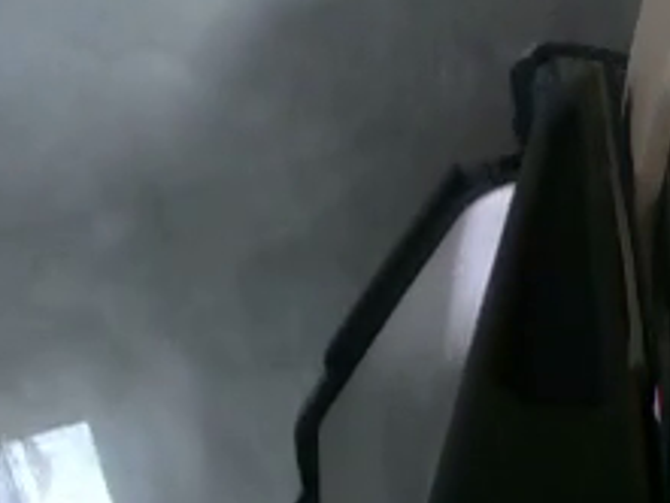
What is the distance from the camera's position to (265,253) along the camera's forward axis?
0.735m

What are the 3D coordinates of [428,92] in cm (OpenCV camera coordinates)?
(6.5, -11.0, 68.2)

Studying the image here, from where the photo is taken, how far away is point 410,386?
48.4 centimetres

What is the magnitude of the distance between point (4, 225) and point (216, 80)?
176 millimetres

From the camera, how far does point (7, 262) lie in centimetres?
74.3

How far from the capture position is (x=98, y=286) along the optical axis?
0.750 meters

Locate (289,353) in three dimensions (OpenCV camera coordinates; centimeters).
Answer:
(-2.9, 7.3, 76.3)

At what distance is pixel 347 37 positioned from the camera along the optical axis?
2.203 ft

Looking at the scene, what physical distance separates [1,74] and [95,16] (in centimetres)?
7.2

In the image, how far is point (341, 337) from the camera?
51.6 cm

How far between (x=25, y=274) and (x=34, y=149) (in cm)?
9.1

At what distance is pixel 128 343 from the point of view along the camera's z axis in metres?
0.767

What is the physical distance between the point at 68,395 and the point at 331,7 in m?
0.342

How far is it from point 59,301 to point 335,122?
0.231 metres

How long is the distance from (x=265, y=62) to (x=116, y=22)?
0.315 ft

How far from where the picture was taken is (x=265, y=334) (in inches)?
29.93

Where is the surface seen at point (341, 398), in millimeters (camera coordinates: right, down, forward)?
(6, 70, 500)

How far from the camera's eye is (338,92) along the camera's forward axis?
68.6 cm
